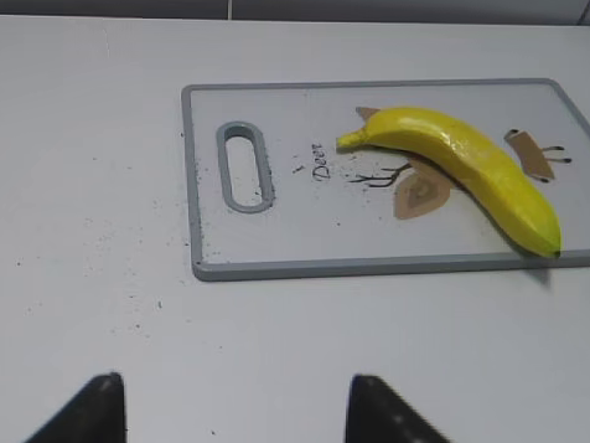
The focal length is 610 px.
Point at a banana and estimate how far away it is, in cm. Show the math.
Pixel: (438, 137)
Edge pixels: (368, 118), (556, 218)
Apparent size = √((556 − 368)² + (218 − 118)²) = 213 px
Real size ≈ 16.6 cm
Depth = focal length × real size ÷ apparent size = 610 × 16.6 ÷ 213 = 47.5 cm
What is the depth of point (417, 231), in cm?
46.1
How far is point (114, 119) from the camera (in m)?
0.540
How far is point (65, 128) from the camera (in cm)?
52.7
